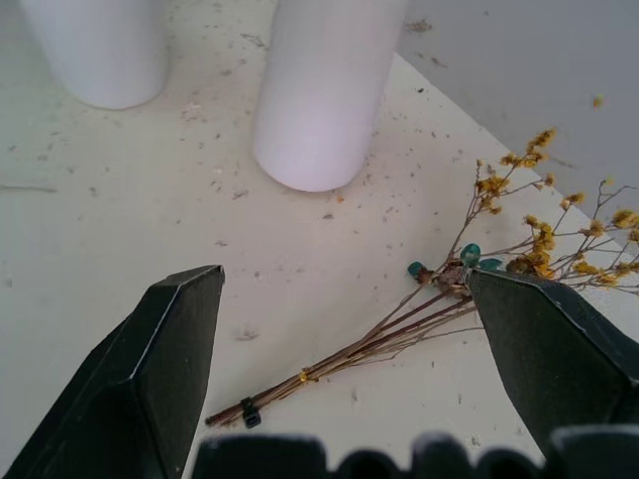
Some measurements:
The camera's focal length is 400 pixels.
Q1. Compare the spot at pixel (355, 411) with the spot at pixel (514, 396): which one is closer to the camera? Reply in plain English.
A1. Between the spot at pixel (514, 396) and the spot at pixel (355, 411), the nearer to the camera turns out to be the spot at pixel (514, 396).

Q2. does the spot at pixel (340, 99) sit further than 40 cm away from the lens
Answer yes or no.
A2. No.

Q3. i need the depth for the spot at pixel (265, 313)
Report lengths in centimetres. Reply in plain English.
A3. The spot at pixel (265, 313) appears at a camera distance of 23.8 cm.

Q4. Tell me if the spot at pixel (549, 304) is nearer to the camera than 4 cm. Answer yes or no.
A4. No.

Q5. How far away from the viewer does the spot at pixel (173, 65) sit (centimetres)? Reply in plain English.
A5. From where the picture was taken, the spot at pixel (173, 65) is about 31.5 cm away.

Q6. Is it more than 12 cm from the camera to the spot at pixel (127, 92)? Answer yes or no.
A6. Yes.

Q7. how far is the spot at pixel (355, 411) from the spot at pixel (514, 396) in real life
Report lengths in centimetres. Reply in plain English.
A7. The Euclidean distance from the spot at pixel (514, 396) to the spot at pixel (355, 411) measures 15.2 cm.

